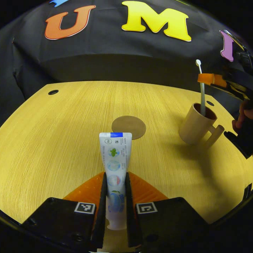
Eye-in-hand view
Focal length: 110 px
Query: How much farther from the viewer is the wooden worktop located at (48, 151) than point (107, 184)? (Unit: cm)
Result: 8.7 cm.
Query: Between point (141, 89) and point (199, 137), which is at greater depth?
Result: Point (141, 89).
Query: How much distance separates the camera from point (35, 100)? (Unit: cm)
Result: 36.1 cm.
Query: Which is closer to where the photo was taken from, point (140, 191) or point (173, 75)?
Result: Point (140, 191).
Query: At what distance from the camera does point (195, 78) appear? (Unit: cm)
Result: 49.4 cm.
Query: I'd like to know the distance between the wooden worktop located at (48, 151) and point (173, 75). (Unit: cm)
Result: 62.6 cm.
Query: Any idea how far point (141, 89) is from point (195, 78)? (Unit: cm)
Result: 34.4 cm.
